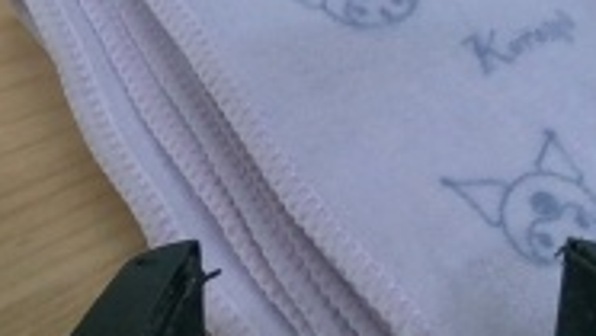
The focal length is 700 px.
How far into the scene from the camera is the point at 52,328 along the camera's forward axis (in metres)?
0.130

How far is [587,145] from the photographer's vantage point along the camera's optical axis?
134 mm

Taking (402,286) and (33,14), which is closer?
(402,286)

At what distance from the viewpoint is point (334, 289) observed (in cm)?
11.5

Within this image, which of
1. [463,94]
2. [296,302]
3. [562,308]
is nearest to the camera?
[562,308]

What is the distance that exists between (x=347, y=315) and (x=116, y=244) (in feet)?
0.176

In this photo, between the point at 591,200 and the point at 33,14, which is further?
the point at 33,14

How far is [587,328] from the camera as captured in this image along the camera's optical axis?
8.5 centimetres

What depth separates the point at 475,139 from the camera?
0.132 meters

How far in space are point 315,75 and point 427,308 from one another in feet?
0.168

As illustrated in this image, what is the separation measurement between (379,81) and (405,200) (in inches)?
1.07

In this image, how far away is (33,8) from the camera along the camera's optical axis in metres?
0.151

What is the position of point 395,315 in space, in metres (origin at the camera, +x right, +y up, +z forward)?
(0.015, -0.023, 0.108)

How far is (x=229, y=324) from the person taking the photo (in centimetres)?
11.8

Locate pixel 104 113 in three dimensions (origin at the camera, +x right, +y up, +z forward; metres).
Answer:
(-0.038, 0.010, 0.139)

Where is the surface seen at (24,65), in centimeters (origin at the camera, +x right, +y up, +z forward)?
(-6.4, 2.4, 16.8)

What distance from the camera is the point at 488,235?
12.0cm

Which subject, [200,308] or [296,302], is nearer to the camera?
[200,308]

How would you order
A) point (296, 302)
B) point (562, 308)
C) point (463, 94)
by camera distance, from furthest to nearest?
point (463, 94) → point (296, 302) → point (562, 308)

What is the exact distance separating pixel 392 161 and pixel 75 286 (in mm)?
66

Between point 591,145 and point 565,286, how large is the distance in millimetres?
53

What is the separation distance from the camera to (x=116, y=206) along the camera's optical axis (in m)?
0.147

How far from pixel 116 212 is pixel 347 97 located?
0.054 metres
